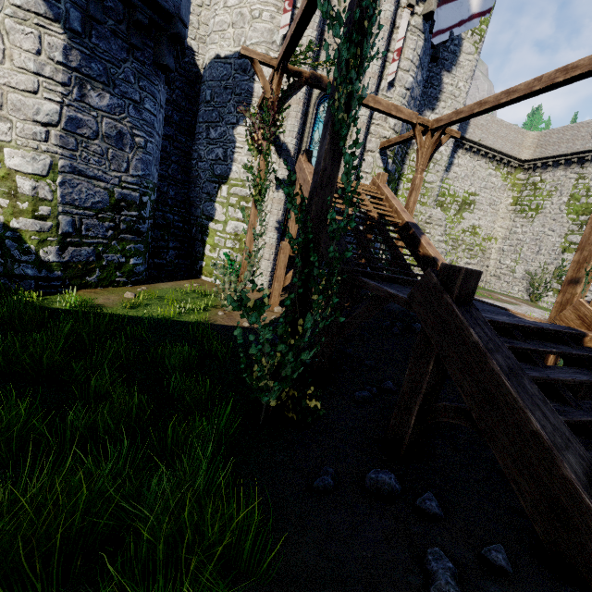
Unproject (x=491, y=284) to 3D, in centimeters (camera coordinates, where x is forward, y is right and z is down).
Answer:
(3166, 2092, -124)

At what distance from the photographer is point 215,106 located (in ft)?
41.9

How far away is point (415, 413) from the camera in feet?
12.1

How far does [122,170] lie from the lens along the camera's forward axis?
30.2ft

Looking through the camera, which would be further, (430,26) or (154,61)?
(430,26)

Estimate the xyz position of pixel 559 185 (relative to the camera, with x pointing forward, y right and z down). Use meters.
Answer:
(26.77, 23.80, -10.00)

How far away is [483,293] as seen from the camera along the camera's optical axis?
25.1m

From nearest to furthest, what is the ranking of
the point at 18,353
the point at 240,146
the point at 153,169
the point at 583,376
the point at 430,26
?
the point at 583,376
the point at 18,353
the point at 153,169
the point at 240,146
the point at 430,26

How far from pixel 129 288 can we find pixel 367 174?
11.4 meters

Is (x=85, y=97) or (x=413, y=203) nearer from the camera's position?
(x=85, y=97)

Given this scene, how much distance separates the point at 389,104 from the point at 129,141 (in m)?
8.51

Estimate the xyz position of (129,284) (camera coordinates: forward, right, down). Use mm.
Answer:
(10461, -5901, -409)

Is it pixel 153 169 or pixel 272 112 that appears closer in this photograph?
pixel 272 112

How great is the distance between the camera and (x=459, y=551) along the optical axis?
226 centimetres

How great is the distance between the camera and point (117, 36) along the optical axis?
812 cm

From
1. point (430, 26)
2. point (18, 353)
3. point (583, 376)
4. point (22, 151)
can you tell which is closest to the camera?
point (583, 376)

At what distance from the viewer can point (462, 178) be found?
94.6 feet

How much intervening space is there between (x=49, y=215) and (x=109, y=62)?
4500mm

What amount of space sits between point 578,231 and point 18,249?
117 ft

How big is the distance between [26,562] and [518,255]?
36802 millimetres

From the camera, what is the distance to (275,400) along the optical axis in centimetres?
445

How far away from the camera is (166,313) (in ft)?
26.9

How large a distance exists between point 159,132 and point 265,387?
10.8m
